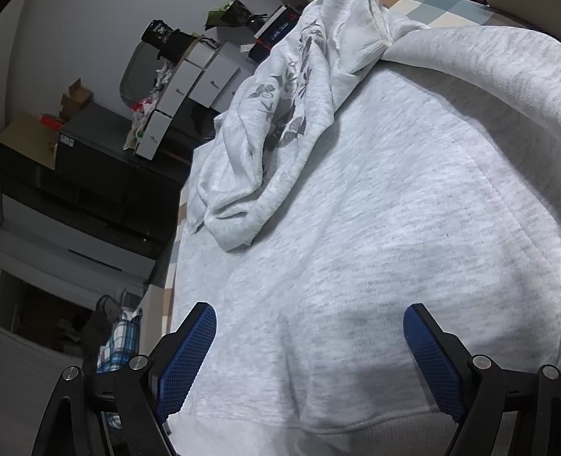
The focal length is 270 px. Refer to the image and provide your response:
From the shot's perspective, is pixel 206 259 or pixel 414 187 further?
pixel 206 259

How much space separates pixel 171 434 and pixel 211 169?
0.380m

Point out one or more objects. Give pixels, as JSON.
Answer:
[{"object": "ribbed hem", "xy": [347, 453]}]

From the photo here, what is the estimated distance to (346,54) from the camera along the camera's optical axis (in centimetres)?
22.7

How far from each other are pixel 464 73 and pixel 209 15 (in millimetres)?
1635

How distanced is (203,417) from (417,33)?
393 mm

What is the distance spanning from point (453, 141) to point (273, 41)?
47.42 inches

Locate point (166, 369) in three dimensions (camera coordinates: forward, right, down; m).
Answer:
(0.072, -0.038, 0.044)

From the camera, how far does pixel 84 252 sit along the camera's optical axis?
2.397m

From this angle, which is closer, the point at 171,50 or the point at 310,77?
the point at 310,77

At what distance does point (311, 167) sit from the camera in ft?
0.818

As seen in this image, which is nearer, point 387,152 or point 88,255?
point 387,152

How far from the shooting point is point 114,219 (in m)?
2.147

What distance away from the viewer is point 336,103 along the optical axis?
0.244 meters

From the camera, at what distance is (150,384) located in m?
0.066

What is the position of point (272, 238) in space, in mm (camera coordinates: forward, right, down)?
(258, -7, 10)

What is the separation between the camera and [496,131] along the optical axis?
0.329ft

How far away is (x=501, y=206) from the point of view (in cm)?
8.9
